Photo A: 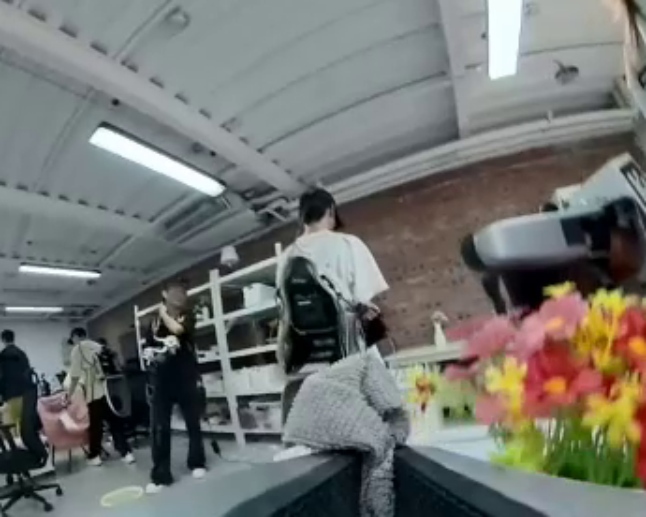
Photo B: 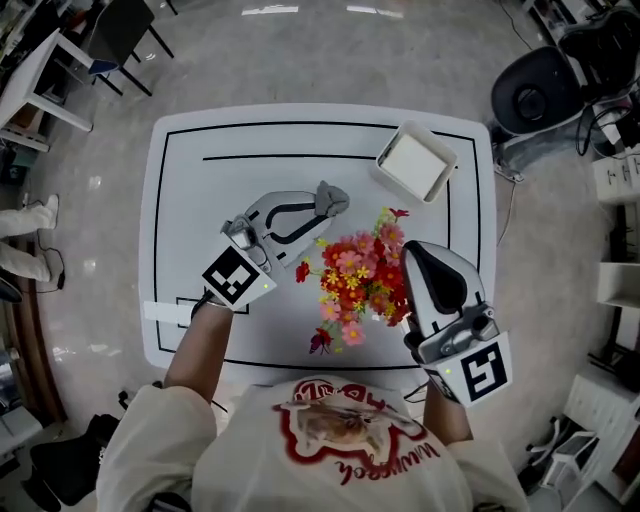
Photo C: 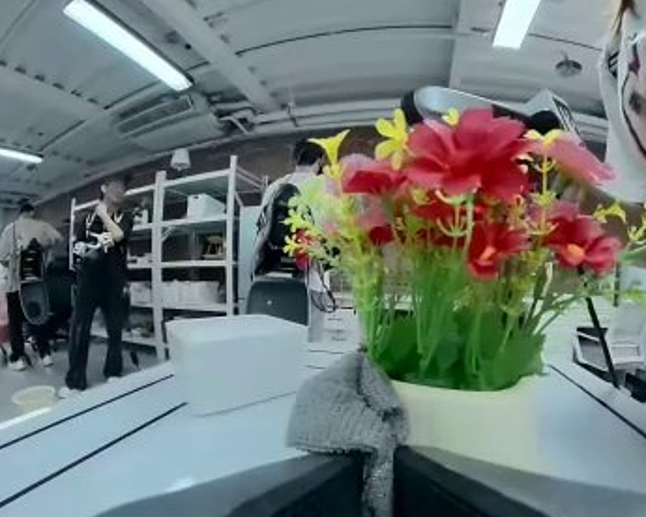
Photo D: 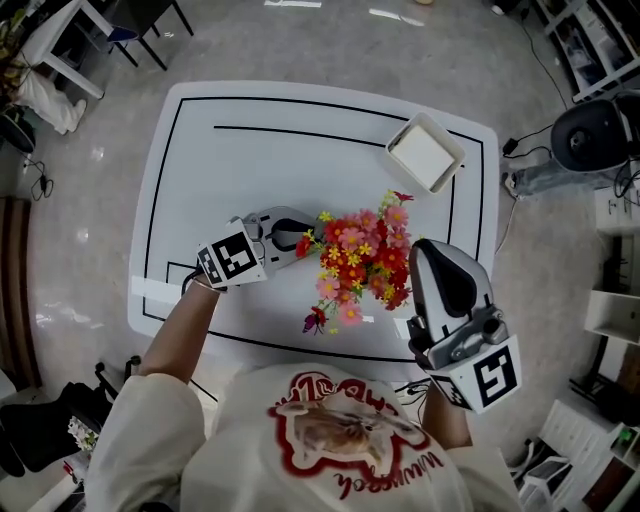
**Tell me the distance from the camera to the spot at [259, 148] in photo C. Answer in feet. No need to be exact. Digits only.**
11

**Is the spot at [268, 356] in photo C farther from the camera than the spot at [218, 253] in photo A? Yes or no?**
no

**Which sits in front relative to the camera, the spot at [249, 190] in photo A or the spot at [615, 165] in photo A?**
spot at [615, 165] in photo A

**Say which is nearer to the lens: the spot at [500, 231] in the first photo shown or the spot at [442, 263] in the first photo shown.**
spot at [500, 231] in the first photo shown

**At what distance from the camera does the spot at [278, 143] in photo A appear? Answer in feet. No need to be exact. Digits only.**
9

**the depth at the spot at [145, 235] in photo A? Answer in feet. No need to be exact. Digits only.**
13

